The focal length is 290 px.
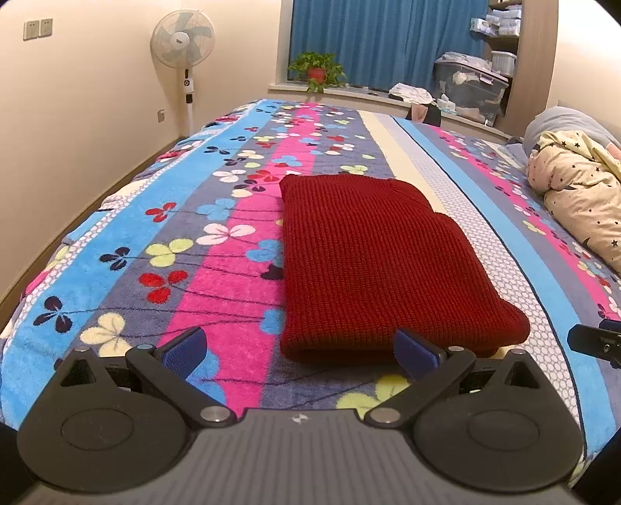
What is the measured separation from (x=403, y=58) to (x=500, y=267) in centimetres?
253.6

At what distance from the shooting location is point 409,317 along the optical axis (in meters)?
0.241

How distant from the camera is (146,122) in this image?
5.231ft

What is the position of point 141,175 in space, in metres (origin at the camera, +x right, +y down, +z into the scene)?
(-0.373, -0.198, 0.579)

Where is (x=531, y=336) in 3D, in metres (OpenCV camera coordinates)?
(0.322, 0.106, 0.301)

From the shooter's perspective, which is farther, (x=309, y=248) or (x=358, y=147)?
(x=358, y=147)

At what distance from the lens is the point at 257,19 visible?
59.09 inches

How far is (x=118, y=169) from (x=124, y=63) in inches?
26.51

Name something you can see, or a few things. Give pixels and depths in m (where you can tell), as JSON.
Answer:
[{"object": "potted plant", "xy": [316, 70], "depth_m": 1.889}, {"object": "cream star-print duvet", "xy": [578, 194]}, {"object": "standing fan", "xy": [183, 43], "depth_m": 1.348}, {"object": "dark red knitted garment", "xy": [380, 256], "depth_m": 0.295}]

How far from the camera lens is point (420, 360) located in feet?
0.346

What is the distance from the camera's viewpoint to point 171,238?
0.399 meters

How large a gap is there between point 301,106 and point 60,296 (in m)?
1.412

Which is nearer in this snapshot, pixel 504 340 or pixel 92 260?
pixel 504 340

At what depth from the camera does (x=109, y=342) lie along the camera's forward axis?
0.245 metres

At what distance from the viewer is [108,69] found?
1062 millimetres

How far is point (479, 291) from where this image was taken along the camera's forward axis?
260 mm

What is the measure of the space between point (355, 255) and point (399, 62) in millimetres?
2669

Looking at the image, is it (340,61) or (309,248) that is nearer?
(309,248)
